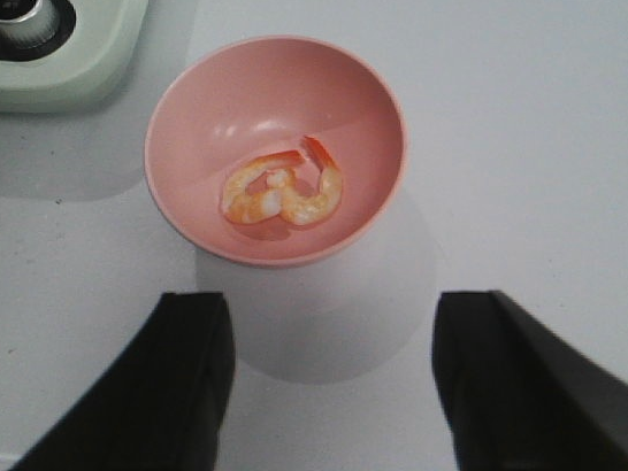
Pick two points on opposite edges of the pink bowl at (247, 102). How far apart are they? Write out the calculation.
Real size ≈ 13.3 cm
Opposite edges: (145, 151), (405, 151)
Apparent size = 405 − 145 = 260 px
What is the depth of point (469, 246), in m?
0.328
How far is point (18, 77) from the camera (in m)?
0.311
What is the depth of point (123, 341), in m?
0.308
